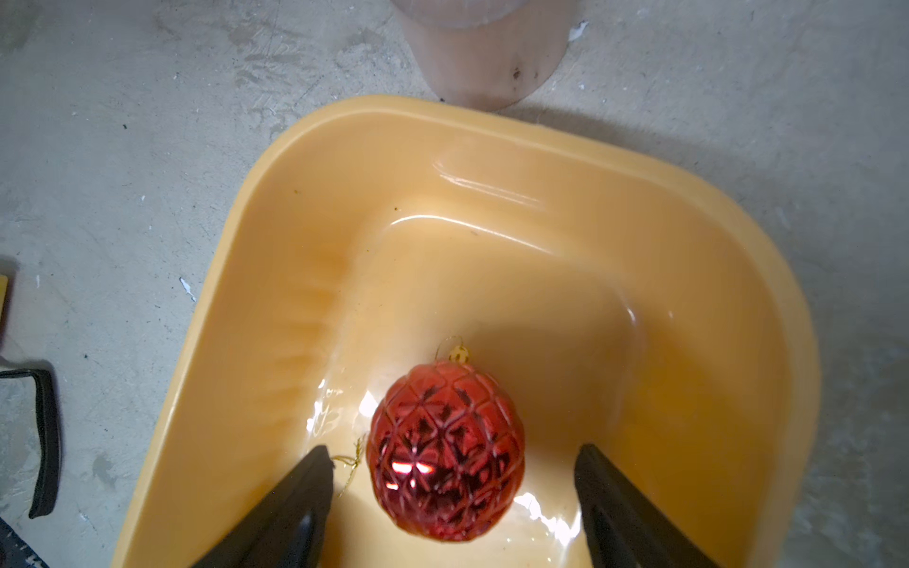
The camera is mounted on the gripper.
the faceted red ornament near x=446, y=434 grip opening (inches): 2.0
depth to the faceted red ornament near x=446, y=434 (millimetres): 97
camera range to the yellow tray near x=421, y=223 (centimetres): 15.5
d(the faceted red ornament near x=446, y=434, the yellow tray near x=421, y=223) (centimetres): 9.2
